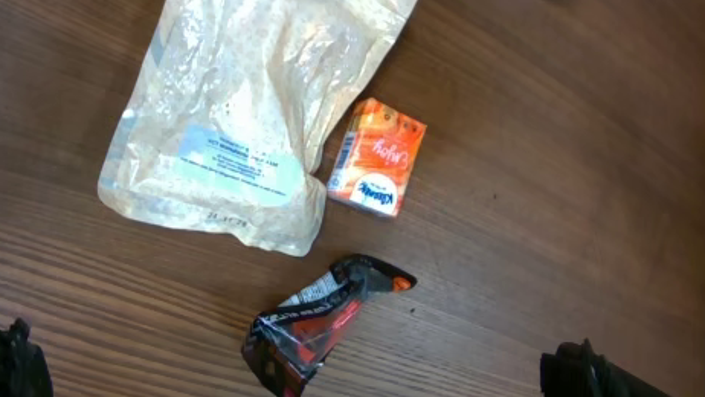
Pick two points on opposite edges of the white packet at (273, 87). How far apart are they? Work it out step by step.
Physical size: about 13.4 cm
Edges: (151, 43), (343, 113)
Size in pixels = sqrt((343 - 151)^2 + (113 - 43)^2) = 204 px
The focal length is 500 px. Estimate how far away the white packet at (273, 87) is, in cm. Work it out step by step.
Depth = focal length * physical size / size in pixels = 500 * 13.4 / 204 = 32.8 cm
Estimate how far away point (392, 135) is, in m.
0.355
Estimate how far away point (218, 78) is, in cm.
31.3
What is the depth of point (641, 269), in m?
0.511
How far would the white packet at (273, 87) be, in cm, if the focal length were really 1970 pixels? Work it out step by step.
Depth = focal length * physical size / size in pixels = 1970 * 13.4 / 204 = 129.4 cm
